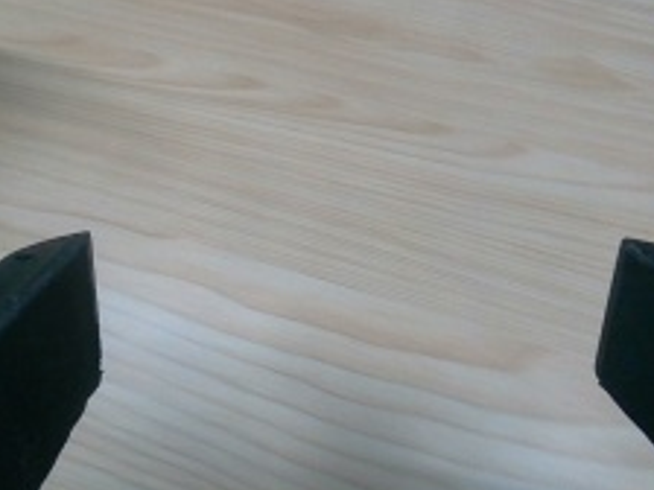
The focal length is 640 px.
Question: How long would a straight line from pixel x=220, y=298 to pixel x=567, y=465 be? Measure in cm.
Answer: 12 cm

Question: Which one is farther, camera-wise: pixel x=68, y=465 or pixel x=579, y=153?
Answer: pixel x=579, y=153

Question: How far is it from pixel x=491, y=156 over to pixel x=319, y=336? Measure in cm.
Answer: 12 cm

Question: depth of pixel x=491, y=156
Measure in cm.
Answer: 27 cm

Question: Is the distance from the camera to pixel x=13, y=88 smaller than the distance from the camera to pixel x=319, y=336? Reply YES or NO.
Answer: NO

Question: What's the range from the camera to pixel x=220, y=298? Measure in cm.
Answer: 21 cm

Question: Depth estimate for pixel x=567, y=465, please. Measure in cm.
Answer: 19 cm

